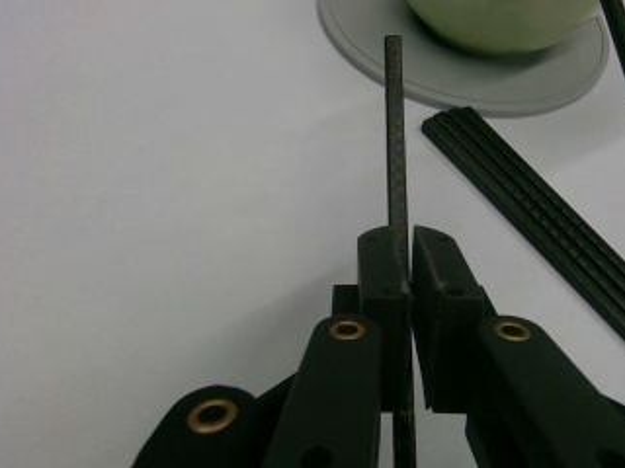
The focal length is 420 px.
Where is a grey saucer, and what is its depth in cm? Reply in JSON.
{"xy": [524, 84], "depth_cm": 20.2}
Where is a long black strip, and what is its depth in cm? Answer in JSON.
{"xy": [622, 297], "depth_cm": 15.1}
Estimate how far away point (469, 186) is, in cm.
17.3
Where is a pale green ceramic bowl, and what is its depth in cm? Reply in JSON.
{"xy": [487, 26], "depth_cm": 18.0}
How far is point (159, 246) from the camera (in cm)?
14.5
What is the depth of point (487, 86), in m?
0.199
